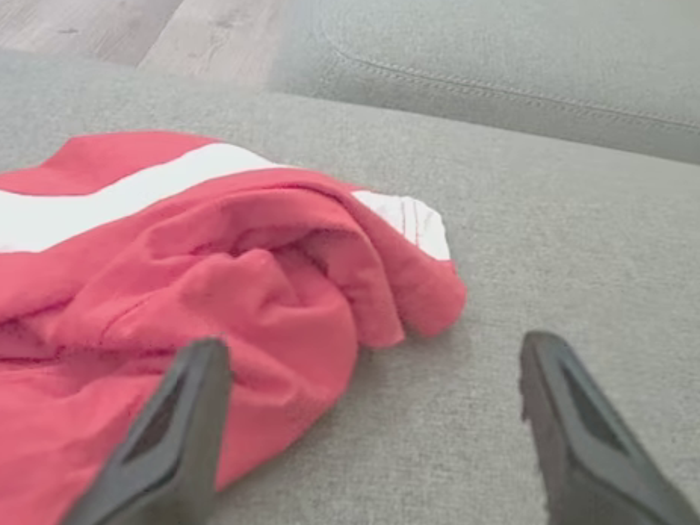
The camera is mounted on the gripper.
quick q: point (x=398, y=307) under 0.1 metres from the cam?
nope

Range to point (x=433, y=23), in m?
about 0.625 metres

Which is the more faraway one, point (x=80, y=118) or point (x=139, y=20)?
point (x=139, y=20)

